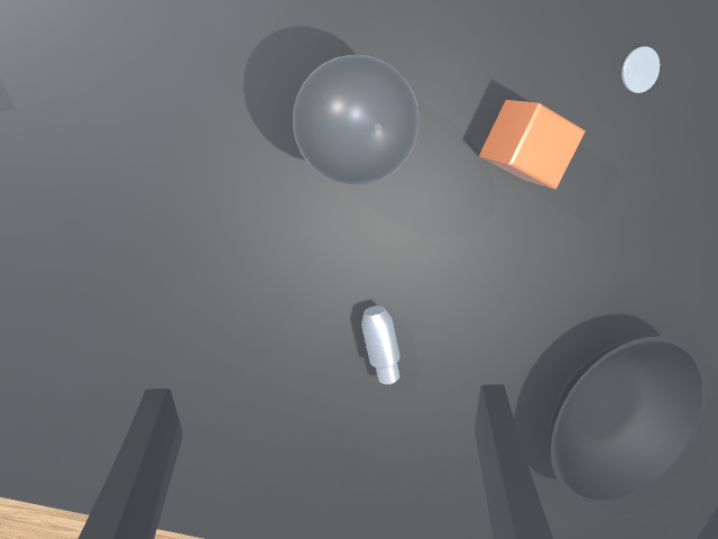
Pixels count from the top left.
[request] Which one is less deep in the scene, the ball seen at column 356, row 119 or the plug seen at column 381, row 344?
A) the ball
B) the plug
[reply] A) the ball
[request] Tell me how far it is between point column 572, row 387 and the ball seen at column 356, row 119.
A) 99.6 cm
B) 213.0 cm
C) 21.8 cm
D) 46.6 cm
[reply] C) 21.8 cm
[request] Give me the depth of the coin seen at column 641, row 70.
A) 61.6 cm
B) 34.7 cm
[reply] B) 34.7 cm
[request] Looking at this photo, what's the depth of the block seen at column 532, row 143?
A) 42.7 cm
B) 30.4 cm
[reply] B) 30.4 cm
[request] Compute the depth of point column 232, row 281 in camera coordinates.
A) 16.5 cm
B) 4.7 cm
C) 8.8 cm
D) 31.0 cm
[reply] D) 31.0 cm
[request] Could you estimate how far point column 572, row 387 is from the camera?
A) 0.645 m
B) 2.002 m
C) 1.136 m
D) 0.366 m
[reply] D) 0.366 m
